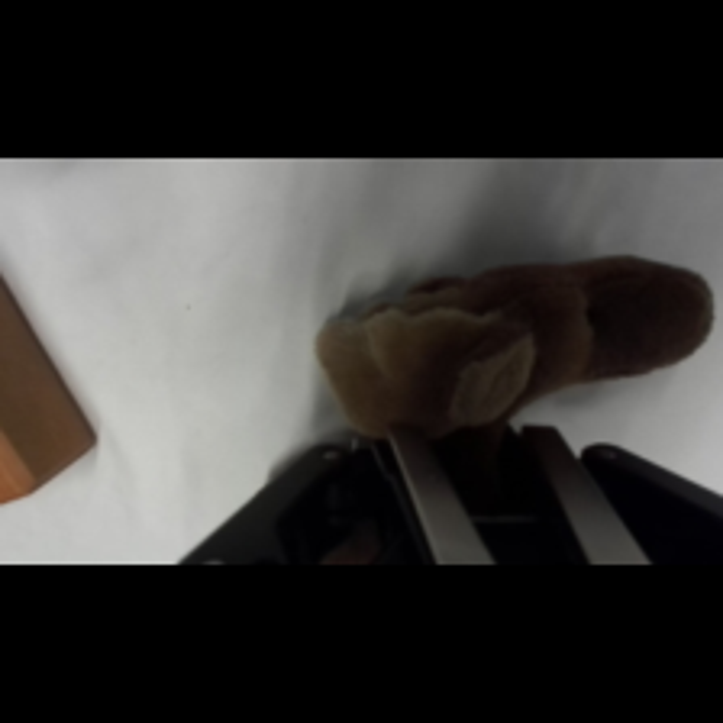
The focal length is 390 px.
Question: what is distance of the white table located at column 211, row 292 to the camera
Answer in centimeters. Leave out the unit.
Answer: 14.7

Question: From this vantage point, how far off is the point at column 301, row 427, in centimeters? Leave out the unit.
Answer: 16.2

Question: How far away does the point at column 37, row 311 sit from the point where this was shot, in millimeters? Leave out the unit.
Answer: 152

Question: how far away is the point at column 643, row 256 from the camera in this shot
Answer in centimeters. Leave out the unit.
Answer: 13.9

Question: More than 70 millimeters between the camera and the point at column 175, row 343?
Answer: Yes.

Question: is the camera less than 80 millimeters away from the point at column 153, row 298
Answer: No.

